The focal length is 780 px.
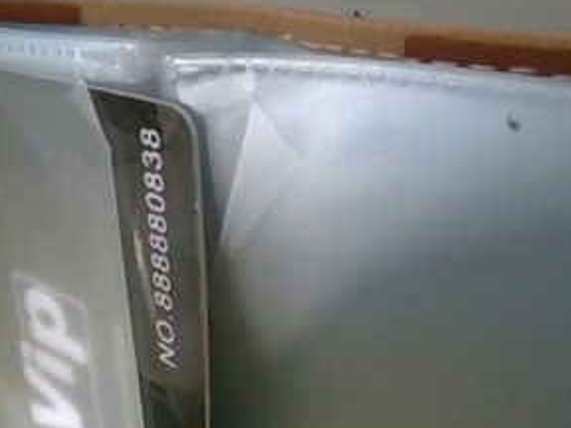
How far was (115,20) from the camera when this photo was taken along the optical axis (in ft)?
0.306

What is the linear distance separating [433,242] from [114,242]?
3.8 cm

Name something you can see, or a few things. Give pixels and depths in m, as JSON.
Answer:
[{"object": "black card", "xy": [153, 258], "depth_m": 0.086}]

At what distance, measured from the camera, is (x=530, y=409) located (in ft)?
0.229

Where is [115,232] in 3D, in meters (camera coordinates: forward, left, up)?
(0.089, 0.020, -0.002)

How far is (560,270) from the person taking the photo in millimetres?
65

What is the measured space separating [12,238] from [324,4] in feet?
0.178

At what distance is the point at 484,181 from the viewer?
6.6 centimetres

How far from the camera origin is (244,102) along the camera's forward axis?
76mm

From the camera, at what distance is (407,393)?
76 millimetres

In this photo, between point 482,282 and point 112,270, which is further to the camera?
point 112,270

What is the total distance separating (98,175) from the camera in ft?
0.288

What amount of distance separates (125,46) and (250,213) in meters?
0.023

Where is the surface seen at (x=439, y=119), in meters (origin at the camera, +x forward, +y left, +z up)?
(0.067, -0.013, 0.008)

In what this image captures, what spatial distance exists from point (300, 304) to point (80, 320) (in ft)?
0.111

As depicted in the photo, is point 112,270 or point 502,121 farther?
point 112,270

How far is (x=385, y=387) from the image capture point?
0.077m
